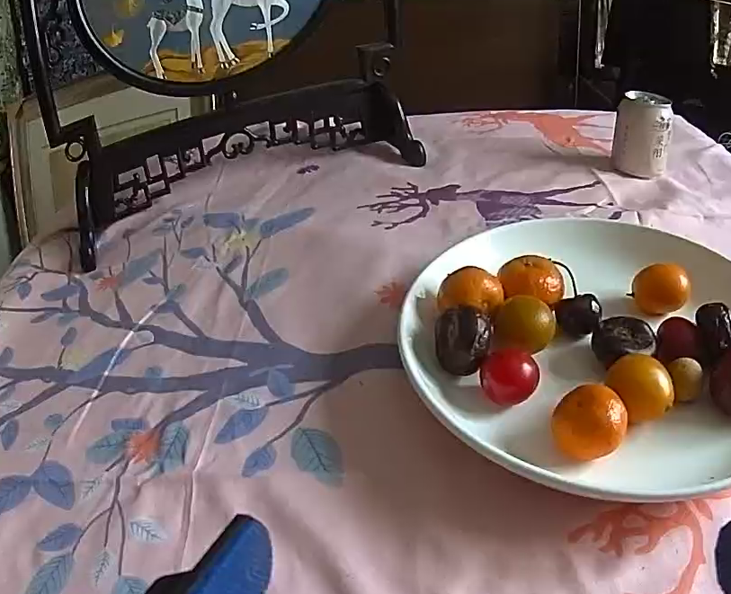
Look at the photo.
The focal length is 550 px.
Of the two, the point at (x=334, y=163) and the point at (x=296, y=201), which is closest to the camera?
the point at (x=296, y=201)
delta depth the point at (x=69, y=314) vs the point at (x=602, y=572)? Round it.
25 cm
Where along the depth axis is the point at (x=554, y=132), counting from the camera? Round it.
68 cm
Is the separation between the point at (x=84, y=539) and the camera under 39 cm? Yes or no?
yes
